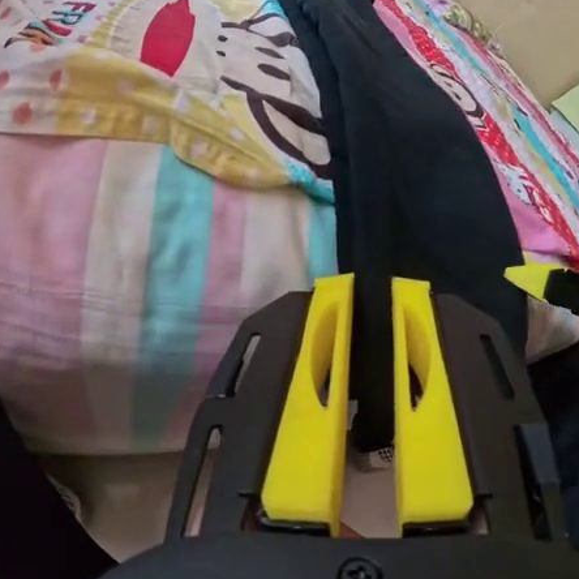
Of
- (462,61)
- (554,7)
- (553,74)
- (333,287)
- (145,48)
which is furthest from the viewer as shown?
(553,74)

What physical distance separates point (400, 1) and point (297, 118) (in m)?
1.12

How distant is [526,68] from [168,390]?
2.51 m

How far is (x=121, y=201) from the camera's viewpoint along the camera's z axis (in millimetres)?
156

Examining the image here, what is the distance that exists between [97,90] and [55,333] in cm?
10.8

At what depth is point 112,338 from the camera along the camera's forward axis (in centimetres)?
15.9

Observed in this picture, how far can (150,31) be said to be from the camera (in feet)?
0.67

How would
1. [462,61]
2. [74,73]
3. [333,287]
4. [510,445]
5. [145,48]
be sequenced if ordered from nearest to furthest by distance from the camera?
[510,445]
[333,287]
[74,73]
[145,48]
[462,61]

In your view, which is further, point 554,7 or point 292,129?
point 554,7

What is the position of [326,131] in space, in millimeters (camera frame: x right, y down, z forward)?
(22, -106, 233)

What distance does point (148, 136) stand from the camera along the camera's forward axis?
165mm

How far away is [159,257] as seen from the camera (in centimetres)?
16.3

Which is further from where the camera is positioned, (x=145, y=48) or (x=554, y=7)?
(x=554, y=7)

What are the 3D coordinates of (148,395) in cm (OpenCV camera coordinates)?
(-7.7, 5.5, 18.7)

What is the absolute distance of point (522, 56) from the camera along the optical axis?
1605mm

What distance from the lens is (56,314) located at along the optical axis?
0.480 ft

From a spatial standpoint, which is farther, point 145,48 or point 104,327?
point 145,48

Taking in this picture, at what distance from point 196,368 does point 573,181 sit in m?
0.98

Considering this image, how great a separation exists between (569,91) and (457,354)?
2.83m

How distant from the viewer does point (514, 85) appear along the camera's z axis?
113.3 cm

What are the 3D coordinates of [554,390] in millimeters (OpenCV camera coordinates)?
(323, 129, 363)

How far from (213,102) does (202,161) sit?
0.05 metres

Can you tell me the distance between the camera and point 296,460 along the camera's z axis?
0.231 feet
